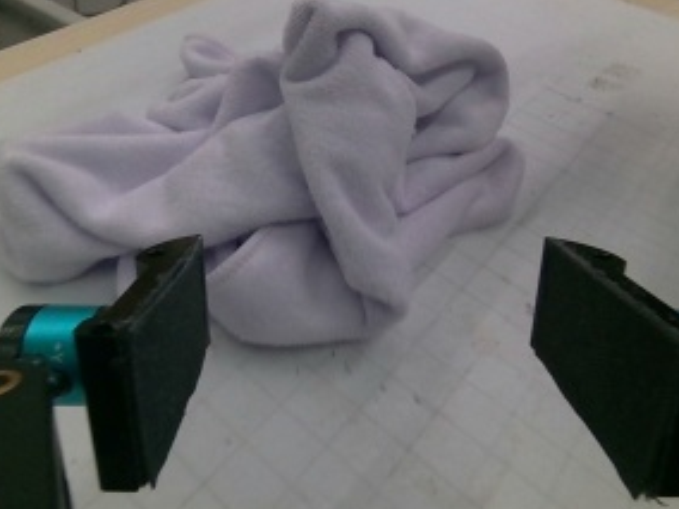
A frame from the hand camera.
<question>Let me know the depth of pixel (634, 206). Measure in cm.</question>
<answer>29.4 cm</answer>
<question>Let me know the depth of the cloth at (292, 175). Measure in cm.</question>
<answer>20.3 cm</answer>
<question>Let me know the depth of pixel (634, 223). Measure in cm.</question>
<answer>28.4 cm</answer>
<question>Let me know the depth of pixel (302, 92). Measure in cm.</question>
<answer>19.5 cm</answer>
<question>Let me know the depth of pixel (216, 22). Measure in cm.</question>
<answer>39.8 cm</answer>
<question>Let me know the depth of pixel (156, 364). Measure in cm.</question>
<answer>7.8 cm</answer>
